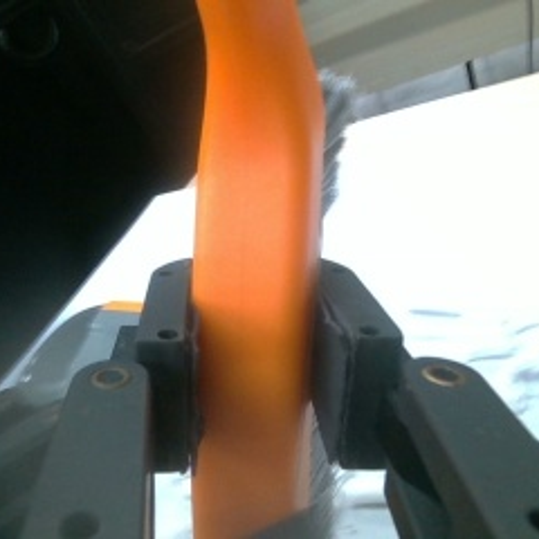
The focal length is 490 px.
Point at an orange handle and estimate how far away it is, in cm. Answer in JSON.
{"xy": [261, 135], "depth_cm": 8.2}
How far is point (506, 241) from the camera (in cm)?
26.6
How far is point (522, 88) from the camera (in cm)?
39.6
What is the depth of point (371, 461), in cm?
8.0
